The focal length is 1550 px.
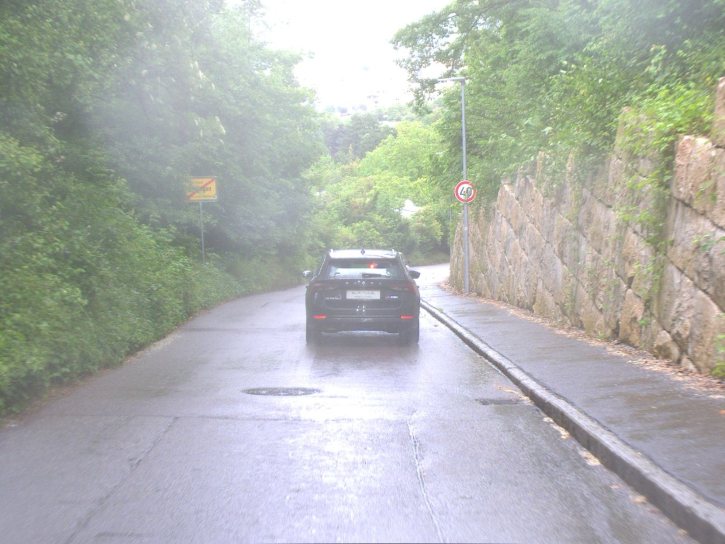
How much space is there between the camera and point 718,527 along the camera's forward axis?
7801mm

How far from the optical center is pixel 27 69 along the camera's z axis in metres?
18.6

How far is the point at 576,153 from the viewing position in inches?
1050

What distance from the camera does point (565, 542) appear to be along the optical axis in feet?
27.4

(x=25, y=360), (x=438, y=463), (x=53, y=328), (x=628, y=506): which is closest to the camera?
(x=628, y=506)

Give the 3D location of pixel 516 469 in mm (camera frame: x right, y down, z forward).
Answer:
(1099, 1400, 11072)

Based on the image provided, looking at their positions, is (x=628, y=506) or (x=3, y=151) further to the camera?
(x=3, y=151)

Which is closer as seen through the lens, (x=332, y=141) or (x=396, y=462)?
(x=396, y=462)

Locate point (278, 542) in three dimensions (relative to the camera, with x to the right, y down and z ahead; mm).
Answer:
(-442, 1416, 8192)

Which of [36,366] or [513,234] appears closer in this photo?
[36,366]

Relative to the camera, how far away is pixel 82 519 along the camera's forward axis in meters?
8.73

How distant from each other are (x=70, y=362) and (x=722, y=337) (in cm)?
661

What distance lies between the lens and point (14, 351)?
13.9 meters

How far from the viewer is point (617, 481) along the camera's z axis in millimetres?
10451

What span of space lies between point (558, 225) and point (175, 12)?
9.52 meters

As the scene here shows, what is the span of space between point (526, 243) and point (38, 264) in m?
18.1

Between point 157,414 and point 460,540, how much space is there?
19.8 feet

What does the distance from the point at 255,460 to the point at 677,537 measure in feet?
13.1

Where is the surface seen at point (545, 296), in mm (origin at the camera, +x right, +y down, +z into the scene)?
(3403, 456, 28801)

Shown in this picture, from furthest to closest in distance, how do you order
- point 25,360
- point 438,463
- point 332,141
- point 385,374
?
point 332,141 → point 385,374 → point 25,360 → point 438,463

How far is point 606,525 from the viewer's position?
29.1ft

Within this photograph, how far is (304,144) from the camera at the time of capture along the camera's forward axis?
55.0m

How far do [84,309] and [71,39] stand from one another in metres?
3.71
